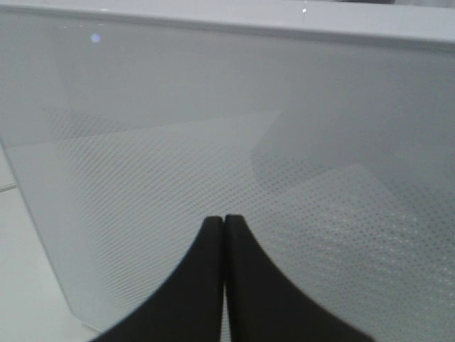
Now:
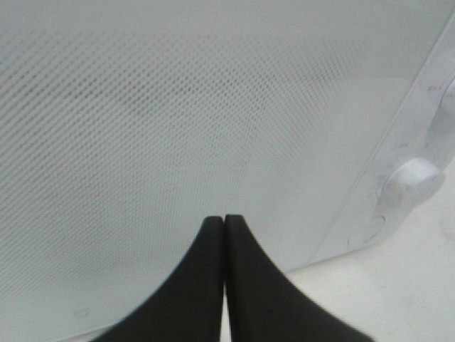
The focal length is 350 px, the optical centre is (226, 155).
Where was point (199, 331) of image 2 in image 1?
on the gripper
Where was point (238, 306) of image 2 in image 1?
on the gripper
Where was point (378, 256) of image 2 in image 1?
out of view
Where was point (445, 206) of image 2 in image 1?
out of view
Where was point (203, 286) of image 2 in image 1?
on the gripper
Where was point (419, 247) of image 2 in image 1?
out of view
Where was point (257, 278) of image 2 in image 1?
on the gripper
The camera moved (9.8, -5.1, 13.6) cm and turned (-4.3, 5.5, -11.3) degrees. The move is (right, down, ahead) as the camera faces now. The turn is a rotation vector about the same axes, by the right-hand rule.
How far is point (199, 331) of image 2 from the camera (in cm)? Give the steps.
Match in image 1: it moves with the camera, so can't triangulate
Depth by eye ~ 6.0 cm
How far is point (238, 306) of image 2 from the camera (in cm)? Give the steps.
Match in image 1: it moves with the camera, so can't triangulate
Depth by eye ~ 7.0 cm
